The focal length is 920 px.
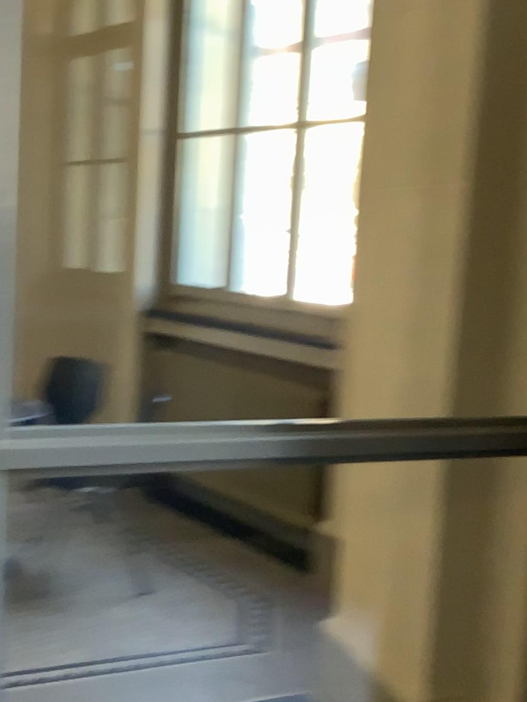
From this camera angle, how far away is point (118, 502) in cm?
494

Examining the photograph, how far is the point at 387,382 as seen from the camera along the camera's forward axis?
2771mm

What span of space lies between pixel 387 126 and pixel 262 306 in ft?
6.57

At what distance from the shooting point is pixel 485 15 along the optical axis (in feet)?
7.83

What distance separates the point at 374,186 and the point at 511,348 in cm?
72

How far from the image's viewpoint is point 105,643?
11.0ft

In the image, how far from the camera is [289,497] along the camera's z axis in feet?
15.8

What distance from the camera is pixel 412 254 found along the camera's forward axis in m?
2.70

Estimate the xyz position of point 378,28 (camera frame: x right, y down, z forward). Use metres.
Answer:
(0.35, -0.99, 2.83)

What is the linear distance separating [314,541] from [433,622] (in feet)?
5.95

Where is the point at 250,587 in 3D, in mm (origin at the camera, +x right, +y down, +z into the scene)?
(-56, 1025, 3989)

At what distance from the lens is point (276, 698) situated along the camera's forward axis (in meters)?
3.04

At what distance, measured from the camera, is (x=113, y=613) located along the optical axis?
3.60 metres

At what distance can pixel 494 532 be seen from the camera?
2.56m

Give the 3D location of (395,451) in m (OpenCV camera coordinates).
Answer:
(0.25, 0.19, 1.76)

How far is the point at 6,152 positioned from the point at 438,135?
60.3 inches
